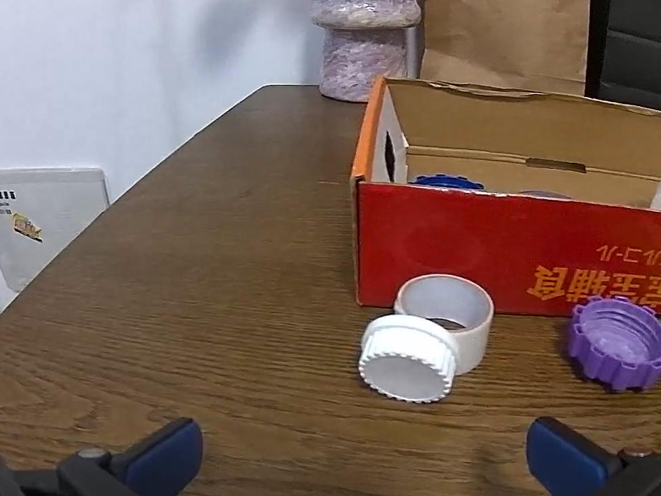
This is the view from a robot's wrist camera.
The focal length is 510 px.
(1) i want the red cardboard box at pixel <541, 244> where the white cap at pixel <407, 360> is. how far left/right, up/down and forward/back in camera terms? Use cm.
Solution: Left 6.8 centimetres / down 4.9 centimetres / back 4.1 centimetres.
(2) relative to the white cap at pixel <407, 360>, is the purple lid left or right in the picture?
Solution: Right.
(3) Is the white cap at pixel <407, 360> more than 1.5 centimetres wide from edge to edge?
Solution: Yes.
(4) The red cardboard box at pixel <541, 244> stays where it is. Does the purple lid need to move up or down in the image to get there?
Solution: Up.
